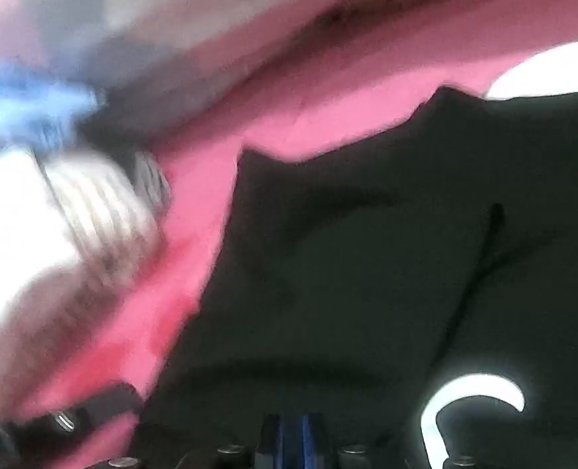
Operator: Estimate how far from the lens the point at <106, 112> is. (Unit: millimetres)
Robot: 405
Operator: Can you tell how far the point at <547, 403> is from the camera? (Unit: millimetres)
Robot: 111
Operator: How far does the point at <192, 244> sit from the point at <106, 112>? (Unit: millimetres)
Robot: 204
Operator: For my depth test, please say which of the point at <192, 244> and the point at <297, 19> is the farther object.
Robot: point at <297, 19>
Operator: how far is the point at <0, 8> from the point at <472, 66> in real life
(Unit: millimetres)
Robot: 347
